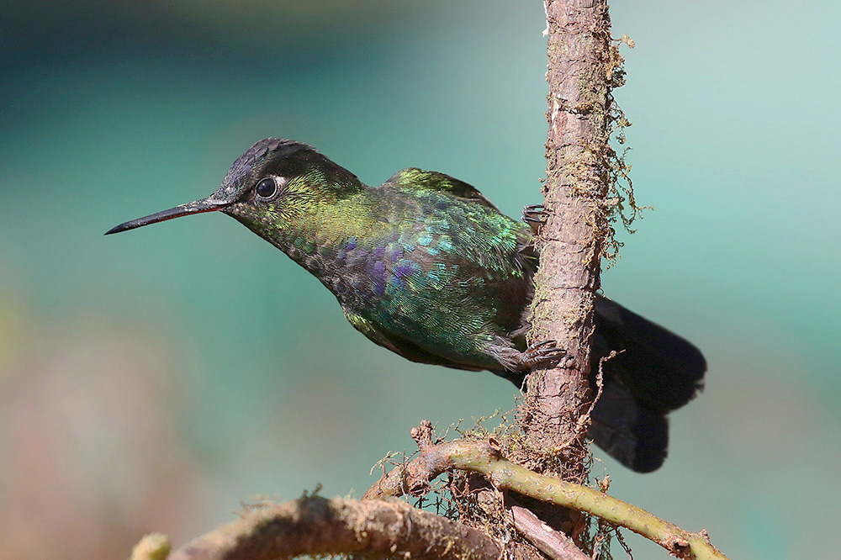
1. Tell me the distance between the camera and the hummingbird @ (x=446, y=281).
(A) 19.0cm
(B) 142.2cm
(C) 37.1cm
(D) 72.7cm
A
2. is the spot at (x=644, y=346) further away than 9cm from cam
(A) Yes
(B) No
A
3. Distance of the spot at (x=340, y=190) relative to the hummingbird @ (x=446, y=281)?
2.4cm
4. From where this photo was taken, how far away is the spot at (x=489, y=282)?
(A) 19.4cm
(B) 40.9cm
A
5. Tell me the distance between the camera and the spot at (x=340, y=190).
(A) 11.9cm
(B) 19.0cm
(C) 7.4cm
(D) 4.6cm
B
